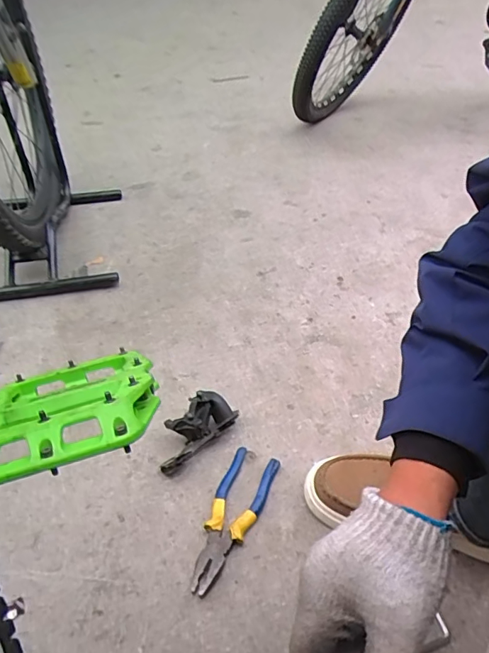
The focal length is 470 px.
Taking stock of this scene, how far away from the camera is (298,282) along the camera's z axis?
967mm

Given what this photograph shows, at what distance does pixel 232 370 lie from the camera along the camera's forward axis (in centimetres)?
80.1

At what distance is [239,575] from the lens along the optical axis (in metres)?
0.57

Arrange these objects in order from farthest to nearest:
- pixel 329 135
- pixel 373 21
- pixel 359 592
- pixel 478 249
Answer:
pixel 329 135 → pixel 373 21 → pixel 478 249 → pixel 359 592

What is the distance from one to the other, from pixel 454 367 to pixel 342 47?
1.21 meters

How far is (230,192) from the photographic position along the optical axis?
1.22 metres

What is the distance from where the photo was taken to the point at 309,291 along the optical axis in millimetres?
946

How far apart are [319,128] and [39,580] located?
4.471 ft

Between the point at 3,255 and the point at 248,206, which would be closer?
the point at 3,255

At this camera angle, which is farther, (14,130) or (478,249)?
(14,130)

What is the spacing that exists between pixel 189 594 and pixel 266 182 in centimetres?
99.1

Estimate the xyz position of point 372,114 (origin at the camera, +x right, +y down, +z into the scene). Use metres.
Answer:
(0.420, -0.694, 1.553)

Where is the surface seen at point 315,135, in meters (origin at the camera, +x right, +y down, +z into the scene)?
(0.214, -0.579, 1.435)

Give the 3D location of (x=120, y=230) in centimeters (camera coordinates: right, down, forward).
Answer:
(-29.2, -22.5, 111.1)

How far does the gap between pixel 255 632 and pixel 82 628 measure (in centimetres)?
19.3

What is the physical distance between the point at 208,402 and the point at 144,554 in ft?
0.70

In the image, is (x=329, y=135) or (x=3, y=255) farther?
(x=329, y=135)

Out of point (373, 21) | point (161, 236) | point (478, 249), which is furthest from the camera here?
point (373, 21)

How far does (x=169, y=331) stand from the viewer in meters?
0.87

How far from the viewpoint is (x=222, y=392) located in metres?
0.77

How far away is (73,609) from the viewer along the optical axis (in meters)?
0.54

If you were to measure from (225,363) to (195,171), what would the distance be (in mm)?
706

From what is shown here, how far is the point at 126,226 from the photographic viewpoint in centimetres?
111.7
